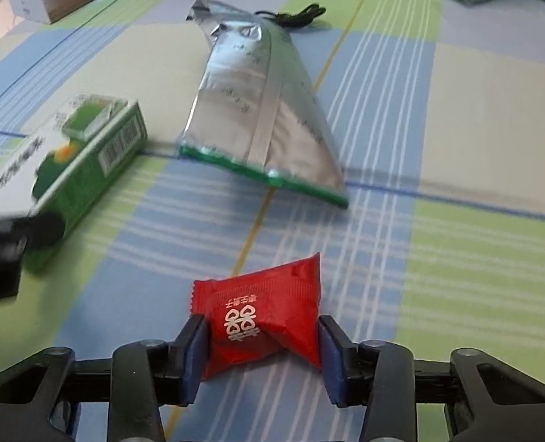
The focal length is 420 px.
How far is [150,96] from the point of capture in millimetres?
298

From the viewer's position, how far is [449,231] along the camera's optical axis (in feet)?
0.653

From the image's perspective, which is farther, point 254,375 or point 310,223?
point 310,223

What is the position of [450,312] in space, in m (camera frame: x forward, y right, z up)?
(0.172, 0.077, -0.040)

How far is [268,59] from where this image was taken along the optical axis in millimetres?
210

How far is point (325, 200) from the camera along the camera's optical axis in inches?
8.06

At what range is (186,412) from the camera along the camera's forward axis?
0.508 ft

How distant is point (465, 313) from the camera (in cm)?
17.1

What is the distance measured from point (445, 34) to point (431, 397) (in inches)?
12.96

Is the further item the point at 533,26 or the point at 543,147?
the point at 533,26

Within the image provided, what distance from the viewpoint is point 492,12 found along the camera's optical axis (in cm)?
35.1

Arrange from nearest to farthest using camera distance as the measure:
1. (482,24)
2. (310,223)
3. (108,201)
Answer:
1. (310,223)
2. (108,201)
3. (482,24)

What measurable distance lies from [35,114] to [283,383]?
0.289 metres

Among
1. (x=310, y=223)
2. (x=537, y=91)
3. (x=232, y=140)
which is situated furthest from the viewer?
(x=537, y=91)

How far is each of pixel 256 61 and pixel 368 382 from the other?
16.6cm

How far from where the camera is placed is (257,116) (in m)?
0.195

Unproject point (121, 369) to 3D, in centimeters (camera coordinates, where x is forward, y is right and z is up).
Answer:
(8.1, -3.1, -3.1)

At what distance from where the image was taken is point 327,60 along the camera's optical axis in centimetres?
30.5

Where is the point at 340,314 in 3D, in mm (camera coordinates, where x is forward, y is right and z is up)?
(178, 29, -40)

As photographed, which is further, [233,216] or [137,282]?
[233,216]

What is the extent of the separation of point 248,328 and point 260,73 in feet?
0.421

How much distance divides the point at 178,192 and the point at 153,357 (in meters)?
0.148

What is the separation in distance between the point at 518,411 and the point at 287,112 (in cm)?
16.9
